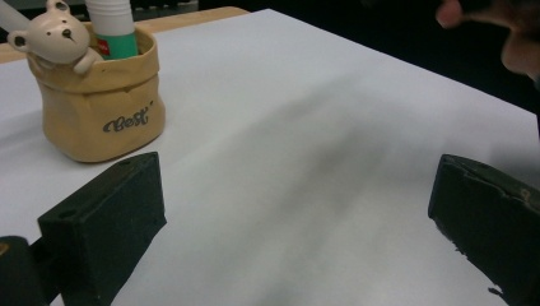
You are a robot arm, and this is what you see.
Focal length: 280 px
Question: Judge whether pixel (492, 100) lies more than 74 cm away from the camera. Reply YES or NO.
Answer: NO

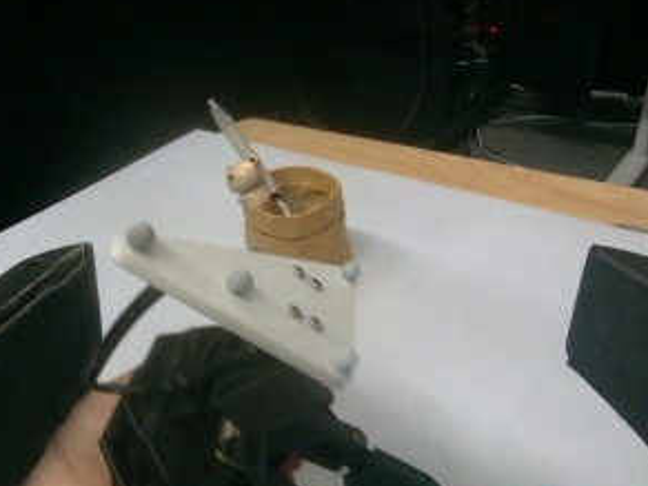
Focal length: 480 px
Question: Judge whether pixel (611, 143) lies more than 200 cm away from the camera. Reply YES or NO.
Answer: NO

